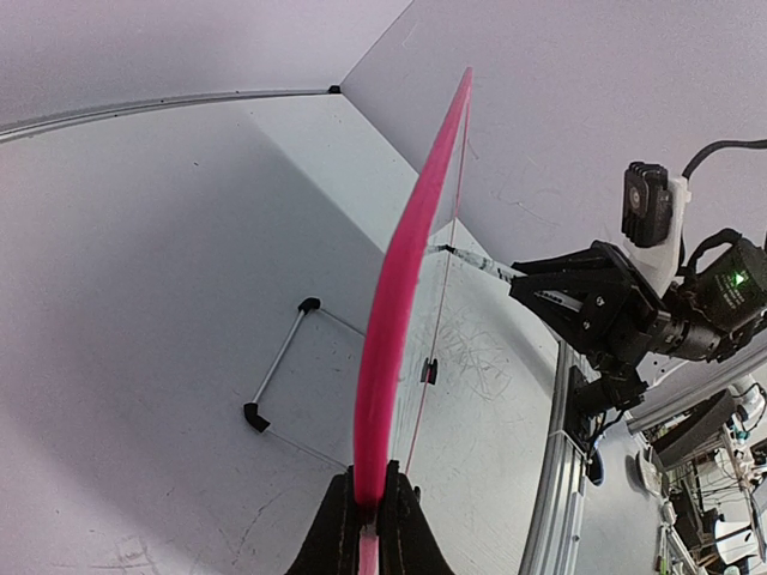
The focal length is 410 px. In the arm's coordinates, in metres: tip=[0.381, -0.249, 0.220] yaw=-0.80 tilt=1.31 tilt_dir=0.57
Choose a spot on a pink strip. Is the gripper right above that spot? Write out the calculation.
Pink strip: pixel (398, 280)
Spot straight below the gripper: (179, 542)
Offset right in the image ≈ -0.029 m (measured in the arm's xy plane; from this camera angle, the point appears right of the landing spot)
Offset up in the image ≈ 0.019 m
Image right, in the arm's axes = (cos(yaw), sin(yaw)) = (cos(-0.80), sin(-0.80)) = (0.697, -0.717)
Image up, in the arm's axes = (-sin(yaw), cos(yaw)) = (0.717, 0.697)
Move = offset right × image right + offset up × image up = -0.029 × (0.697, -0.717) + 0.019 × (0.717, 0.697) = (-0.007, 0.034) m
Goal = tip + move = (0.381, -0.249) + (-0.007, 0.034) = (0.374, -0.215) m
Length of the move = √((-0.007)² + 0.034²) = 0.035 m
Lined up (within 0.02 m)? 0.035 ≥ 0.02, so no
